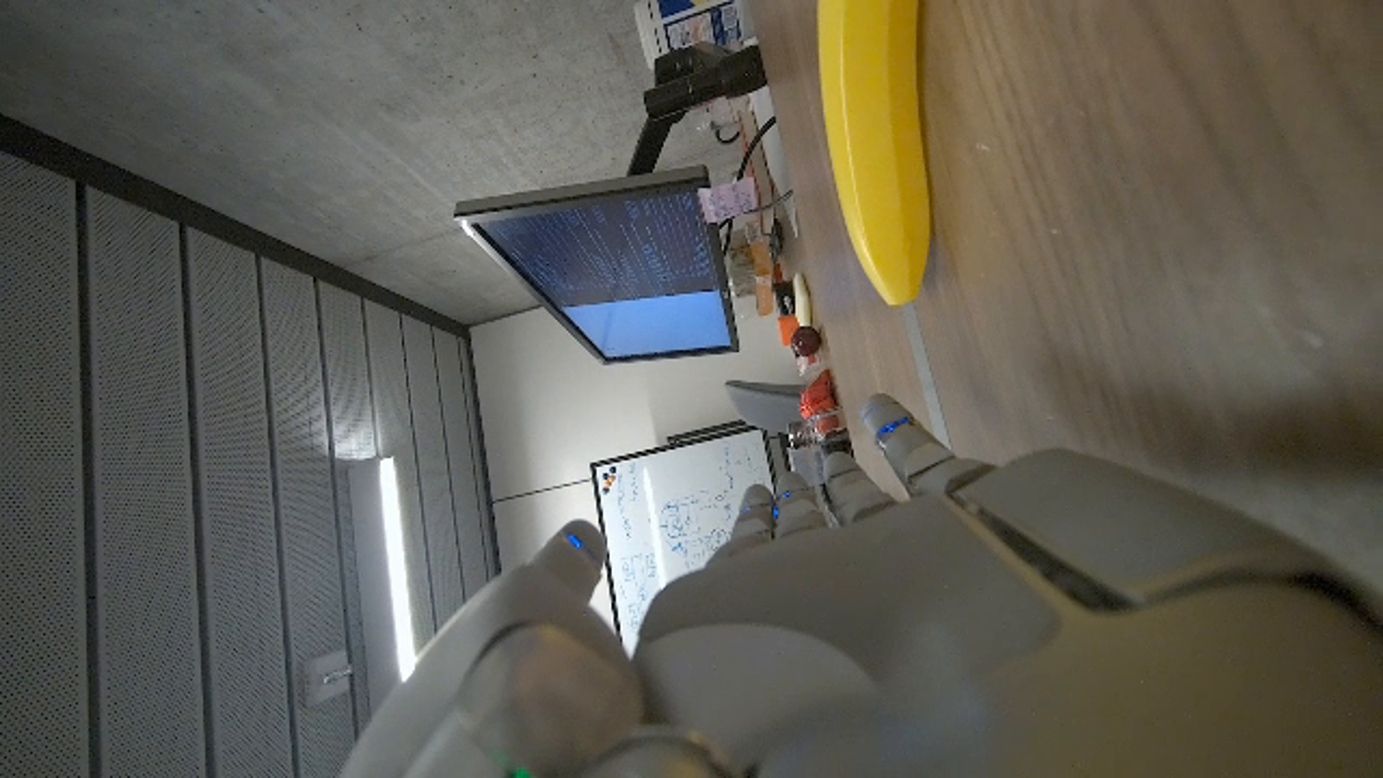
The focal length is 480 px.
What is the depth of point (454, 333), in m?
2.384
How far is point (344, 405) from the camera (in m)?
1.688
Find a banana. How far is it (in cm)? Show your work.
Location: (876, 135)
Edges: (830, 154), (925, 150)
Size in the image = √((925 - 830)² + (154 - 150)²) = 95 px
Actual size ≈ 3.7 cm
Distance = focal length × actual size / size in the image = 480 × 3.7 / 95 = 18.7 cm
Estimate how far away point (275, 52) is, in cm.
100.2
